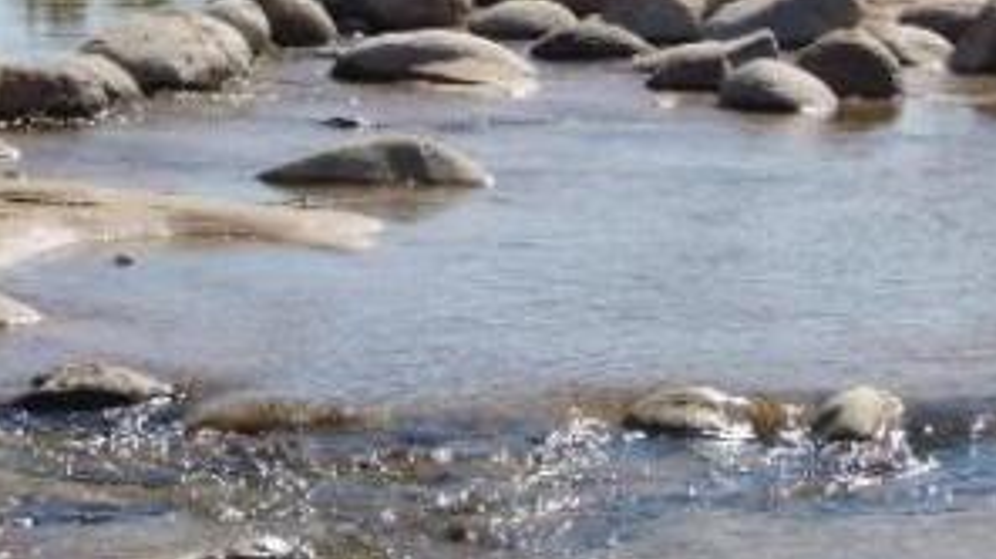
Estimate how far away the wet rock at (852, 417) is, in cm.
518.8
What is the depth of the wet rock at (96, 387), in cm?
530.1
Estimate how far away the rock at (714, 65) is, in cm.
896.1
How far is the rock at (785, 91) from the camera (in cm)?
864.8
